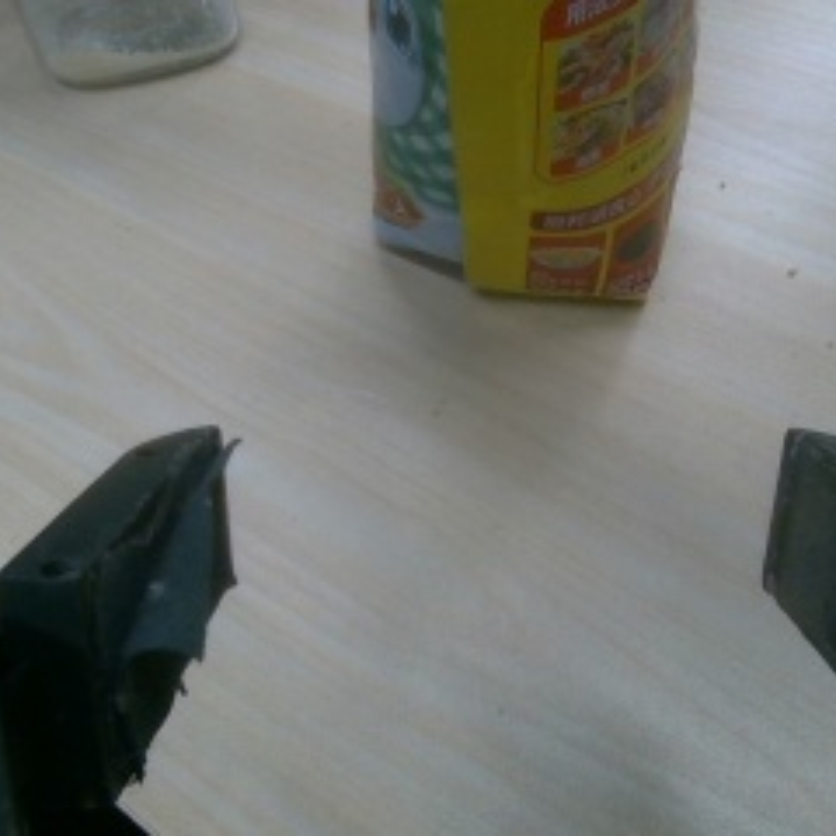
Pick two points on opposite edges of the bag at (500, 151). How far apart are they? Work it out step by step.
True size ~ 6.9 cm
Opposite edges: (374, 151), (680, 151)
Size in the image = 680 - 374 = 306 px
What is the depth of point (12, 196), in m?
0.232
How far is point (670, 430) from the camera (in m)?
0.173
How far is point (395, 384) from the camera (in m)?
0.184
